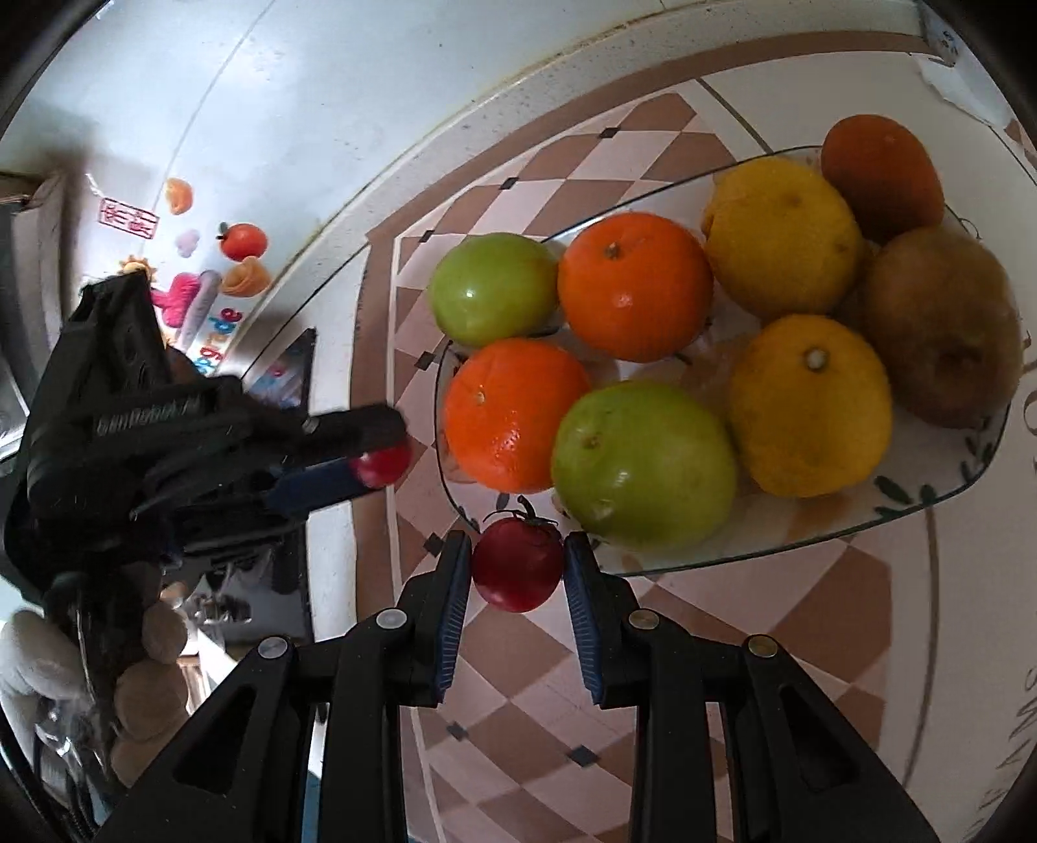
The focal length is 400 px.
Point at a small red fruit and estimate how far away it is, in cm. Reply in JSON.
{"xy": [516, 560], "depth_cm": 10.9}
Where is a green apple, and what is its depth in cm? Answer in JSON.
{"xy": [642, 463], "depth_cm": 10.2}
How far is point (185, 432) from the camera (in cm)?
7.9
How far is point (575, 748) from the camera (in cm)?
15.2
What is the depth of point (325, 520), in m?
0.30
